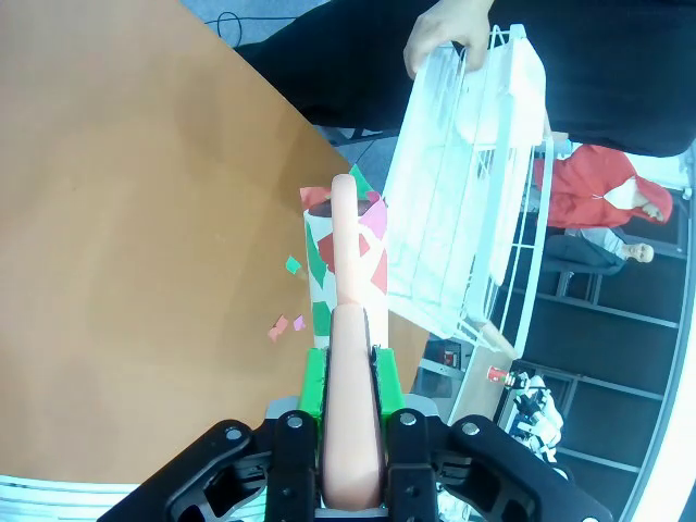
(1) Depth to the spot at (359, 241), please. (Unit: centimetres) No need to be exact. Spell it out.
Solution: seventeen centimetres
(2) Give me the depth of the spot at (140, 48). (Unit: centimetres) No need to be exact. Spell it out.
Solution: thirty-five centimetres
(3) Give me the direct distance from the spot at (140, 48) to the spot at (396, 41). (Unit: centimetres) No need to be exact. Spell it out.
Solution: thirty-seven centimetres
